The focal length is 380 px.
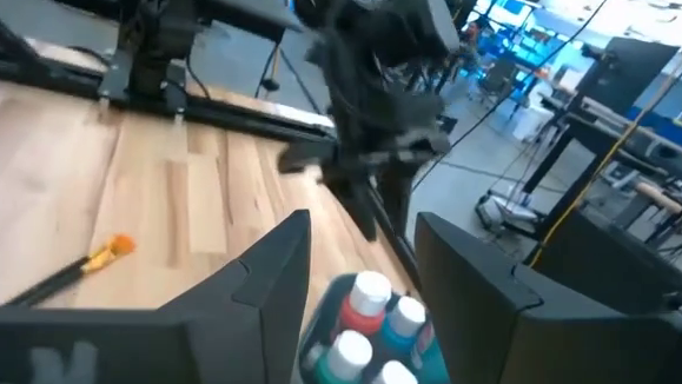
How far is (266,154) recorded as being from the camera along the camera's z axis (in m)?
0.649

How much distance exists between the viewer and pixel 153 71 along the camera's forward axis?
1.894ft

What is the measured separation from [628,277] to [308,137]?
202.4 cm

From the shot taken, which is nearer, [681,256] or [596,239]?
[596,239]

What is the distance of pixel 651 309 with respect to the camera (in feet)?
6.138

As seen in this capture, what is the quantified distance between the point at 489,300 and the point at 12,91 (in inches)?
26.12

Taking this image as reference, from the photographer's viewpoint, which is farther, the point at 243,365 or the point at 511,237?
the point at 511,237

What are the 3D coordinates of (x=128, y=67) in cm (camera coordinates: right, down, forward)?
(-36.5, -21.4, 64.0)

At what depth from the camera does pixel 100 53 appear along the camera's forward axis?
681 millimetres

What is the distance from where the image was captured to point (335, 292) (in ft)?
1.108

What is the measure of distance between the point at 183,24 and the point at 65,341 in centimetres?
60.4

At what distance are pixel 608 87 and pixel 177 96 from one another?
8.575 ft

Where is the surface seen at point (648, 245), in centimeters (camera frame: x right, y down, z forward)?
(182.0, 31.7, 227.0)

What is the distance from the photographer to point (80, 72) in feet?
1.901

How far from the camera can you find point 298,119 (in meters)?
0.800

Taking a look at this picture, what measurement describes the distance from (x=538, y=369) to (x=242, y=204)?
0.487 metres

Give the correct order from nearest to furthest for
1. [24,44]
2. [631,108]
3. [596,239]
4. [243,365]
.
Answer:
[243,365], [24,44], [596,239], [631,108]

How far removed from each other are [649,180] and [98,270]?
3076mm

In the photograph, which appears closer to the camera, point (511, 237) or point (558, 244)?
point (558, 244)

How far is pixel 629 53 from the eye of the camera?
226.4cm

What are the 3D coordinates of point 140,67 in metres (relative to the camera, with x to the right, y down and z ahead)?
(-0.306, -0.190, 0.570)

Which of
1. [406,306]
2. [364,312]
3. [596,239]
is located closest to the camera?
[364,312]

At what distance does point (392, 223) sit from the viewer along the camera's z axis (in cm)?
38.3
